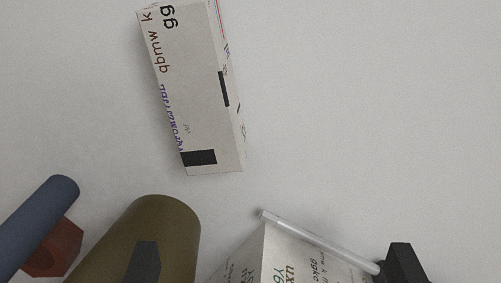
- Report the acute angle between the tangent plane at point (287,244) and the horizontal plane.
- 90 degrees
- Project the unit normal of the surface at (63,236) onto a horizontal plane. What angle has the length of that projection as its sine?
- 90 degrees
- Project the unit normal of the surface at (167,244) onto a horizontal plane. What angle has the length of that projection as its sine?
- 83 degrees
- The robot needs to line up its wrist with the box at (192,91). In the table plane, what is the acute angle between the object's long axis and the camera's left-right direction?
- 80 degrees
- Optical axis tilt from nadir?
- 31 degrees
